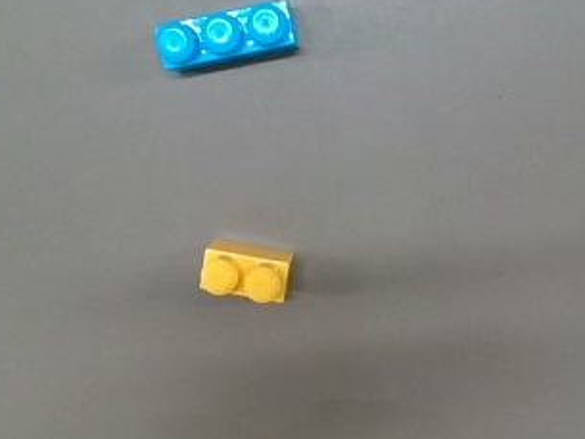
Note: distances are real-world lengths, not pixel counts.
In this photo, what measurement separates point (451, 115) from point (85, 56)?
0.912ft

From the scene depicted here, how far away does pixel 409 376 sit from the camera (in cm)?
59.4

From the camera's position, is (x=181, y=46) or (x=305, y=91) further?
(x=305, y=91)

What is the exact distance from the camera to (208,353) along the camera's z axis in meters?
0.603

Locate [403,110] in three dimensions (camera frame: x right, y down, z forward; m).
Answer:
(0.085, -0.082, 0.558)

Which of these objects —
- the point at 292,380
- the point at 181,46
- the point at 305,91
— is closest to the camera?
the point at 181,46

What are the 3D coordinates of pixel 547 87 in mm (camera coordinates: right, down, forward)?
(192, -99, 546)

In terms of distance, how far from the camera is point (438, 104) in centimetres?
55.5

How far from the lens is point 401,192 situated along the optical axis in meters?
0.568

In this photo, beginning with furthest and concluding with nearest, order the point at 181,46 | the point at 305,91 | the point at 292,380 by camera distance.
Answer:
the point at 292,380, the point at 305,91, the point at 181,46

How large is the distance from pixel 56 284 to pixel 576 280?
1.347 feet

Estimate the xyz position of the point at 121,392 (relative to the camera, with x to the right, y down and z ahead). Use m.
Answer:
(-0.138, 0.141, 0.614)

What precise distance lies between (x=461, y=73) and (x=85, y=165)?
0.294 metres

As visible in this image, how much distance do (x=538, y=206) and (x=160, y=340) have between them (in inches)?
12.47

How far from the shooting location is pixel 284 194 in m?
0.576

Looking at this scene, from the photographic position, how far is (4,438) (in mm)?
629

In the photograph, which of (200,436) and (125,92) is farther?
(200,436)

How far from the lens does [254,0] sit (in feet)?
1.812

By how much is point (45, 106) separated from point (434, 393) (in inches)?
14.87

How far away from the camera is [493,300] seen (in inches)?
22.74

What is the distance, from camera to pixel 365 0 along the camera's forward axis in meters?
0.546

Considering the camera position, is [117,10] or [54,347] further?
[54,347]

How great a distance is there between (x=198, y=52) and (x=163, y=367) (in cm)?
25.3
